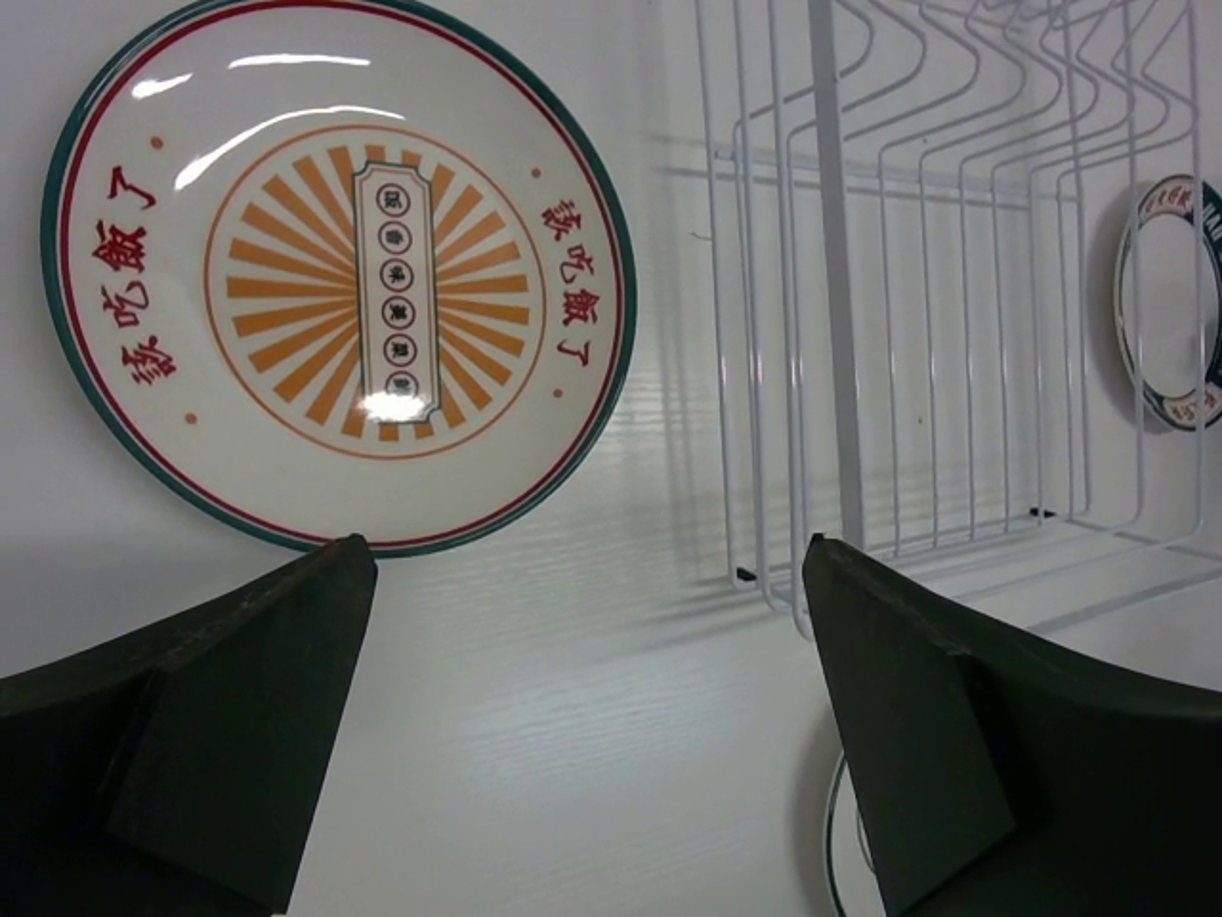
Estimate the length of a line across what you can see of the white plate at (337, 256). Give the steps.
Physical size ≈ 20.0 cm
Edges: (44, 277), (632, 277)
Size in pixels = 632 − 44 = 588 px
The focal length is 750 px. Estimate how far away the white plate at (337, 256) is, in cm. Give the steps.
Distance = focal length × physical size ÷ size in pixels = 750 × 20.0 ÷ 588 = 25.5 cm
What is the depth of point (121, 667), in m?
0.081
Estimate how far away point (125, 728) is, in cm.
7.3
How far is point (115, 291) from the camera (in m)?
0.233
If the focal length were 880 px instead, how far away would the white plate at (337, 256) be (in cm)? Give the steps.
Distance = focal length × physical size ÷ size in pixels = 880 × 20.0 ÷ 588 = 29.9 cm
